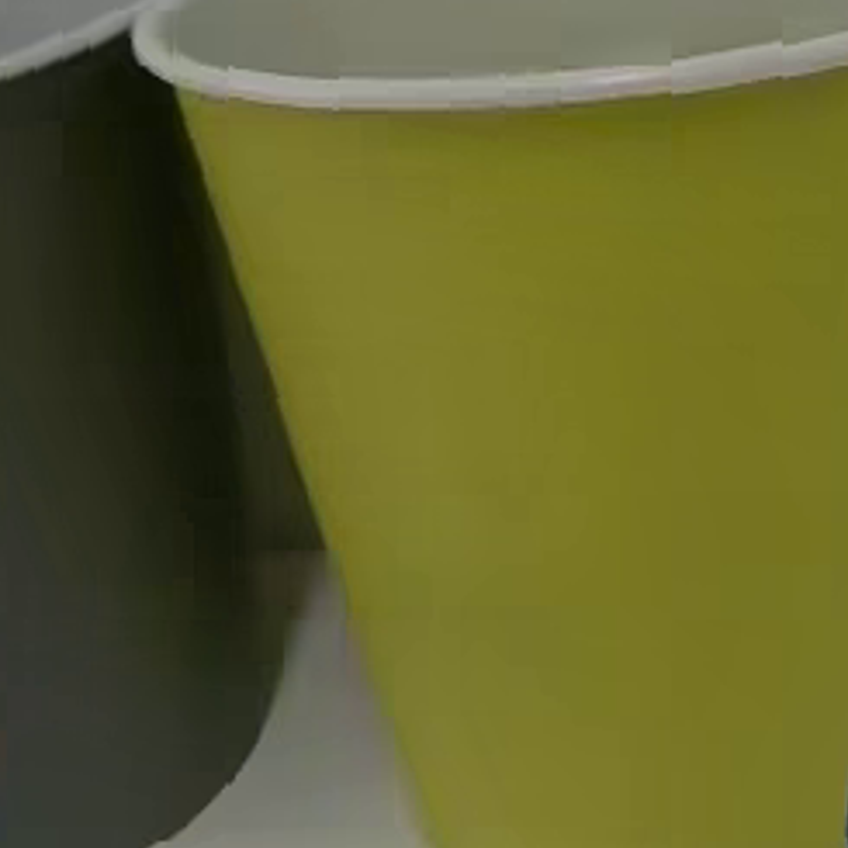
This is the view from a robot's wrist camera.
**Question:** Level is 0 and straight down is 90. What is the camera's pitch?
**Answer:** Around 29°.

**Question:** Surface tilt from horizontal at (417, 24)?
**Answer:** Around 81°.

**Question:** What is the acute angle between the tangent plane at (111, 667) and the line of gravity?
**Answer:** Around 5°.

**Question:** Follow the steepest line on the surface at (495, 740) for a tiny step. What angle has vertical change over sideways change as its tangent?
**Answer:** Around 83°.

